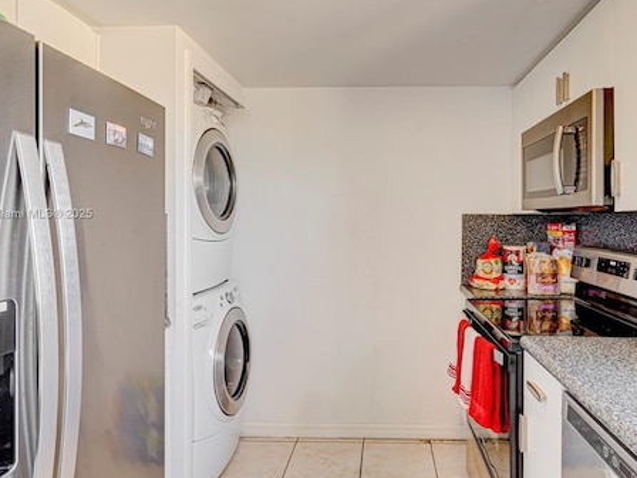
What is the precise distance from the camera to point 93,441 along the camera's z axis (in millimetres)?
1076

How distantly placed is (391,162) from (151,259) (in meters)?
1.62

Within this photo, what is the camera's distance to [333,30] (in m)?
1.71

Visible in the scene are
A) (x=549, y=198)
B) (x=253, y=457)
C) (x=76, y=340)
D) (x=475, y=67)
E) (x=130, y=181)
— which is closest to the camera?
(x=76, y=340)

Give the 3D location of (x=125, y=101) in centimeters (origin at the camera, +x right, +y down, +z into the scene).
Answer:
(-51, -37, 116)

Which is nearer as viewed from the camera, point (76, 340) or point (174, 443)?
point (76, 340)

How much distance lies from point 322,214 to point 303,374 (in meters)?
1.01

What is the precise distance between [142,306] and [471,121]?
2058 millimetres

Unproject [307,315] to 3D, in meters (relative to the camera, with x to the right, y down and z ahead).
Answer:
(-0.05, 0.47, 2.62)

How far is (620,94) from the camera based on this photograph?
1.17 meters

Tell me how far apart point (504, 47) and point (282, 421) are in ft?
8.08

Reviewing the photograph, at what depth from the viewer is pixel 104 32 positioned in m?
1.82

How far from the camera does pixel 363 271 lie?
2.56 m

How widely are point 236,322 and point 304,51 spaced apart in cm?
148

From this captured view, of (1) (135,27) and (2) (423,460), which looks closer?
(1) (135,27)

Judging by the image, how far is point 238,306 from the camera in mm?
2445

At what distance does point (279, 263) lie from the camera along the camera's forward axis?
8.60 feet

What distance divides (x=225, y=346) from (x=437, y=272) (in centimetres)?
129

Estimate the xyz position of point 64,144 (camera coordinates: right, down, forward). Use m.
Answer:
(-0.54, -0.21, 0.95)

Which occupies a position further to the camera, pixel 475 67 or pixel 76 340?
pixel 475 67

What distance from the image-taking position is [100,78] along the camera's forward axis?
106 centimetres

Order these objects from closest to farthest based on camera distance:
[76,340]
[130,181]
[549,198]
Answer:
1. [76,340]
2. [130,181]
3. [549,198]

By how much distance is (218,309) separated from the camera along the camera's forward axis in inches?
85.7
